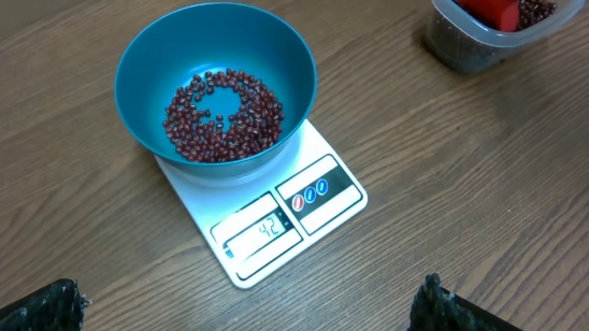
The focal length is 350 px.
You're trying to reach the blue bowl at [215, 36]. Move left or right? left
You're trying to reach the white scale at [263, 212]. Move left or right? right
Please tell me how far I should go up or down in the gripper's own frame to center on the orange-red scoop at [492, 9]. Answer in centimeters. up by 7 cm
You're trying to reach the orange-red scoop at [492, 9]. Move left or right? right
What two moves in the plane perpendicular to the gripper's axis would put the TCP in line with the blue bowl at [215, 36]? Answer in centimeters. left by 4 cm; up by 4 cm
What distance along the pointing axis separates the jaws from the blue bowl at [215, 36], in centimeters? 30 cm
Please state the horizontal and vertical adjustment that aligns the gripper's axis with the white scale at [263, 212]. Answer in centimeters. right by 1 cm; down by 10 cm
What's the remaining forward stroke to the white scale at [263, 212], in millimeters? 208 mm
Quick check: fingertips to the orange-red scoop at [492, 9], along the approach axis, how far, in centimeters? 33 cm
